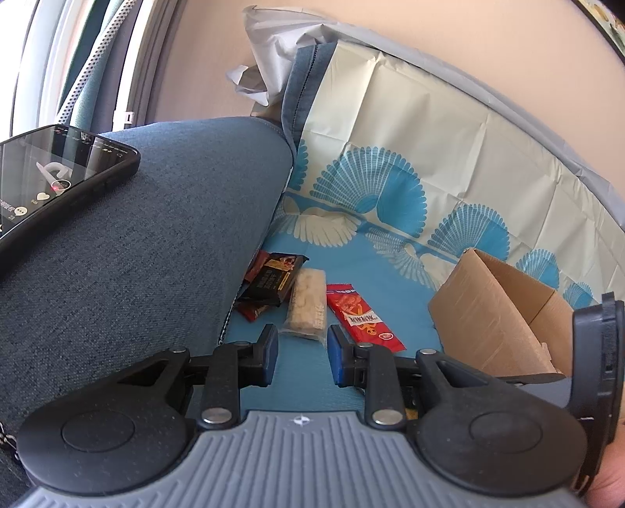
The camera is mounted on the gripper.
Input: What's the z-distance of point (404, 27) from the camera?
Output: ~0.579 m
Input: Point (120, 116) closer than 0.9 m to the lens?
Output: yes
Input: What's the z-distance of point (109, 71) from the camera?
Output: ~0.434 m
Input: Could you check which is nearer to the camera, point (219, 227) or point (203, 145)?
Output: point (219, 227)
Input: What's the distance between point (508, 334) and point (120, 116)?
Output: ~0.785 m
